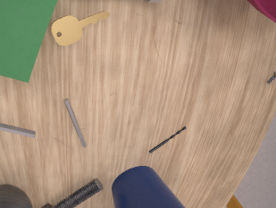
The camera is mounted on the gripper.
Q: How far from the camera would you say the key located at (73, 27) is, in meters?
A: 0.168 m.
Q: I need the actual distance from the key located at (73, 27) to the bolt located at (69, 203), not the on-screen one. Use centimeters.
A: 18.9 cm.
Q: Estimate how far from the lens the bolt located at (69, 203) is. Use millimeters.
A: 240 mm.
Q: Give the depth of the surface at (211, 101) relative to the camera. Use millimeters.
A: 268 mm.
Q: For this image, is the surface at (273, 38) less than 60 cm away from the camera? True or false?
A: True.
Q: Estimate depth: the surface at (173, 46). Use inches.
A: 8.4 in.
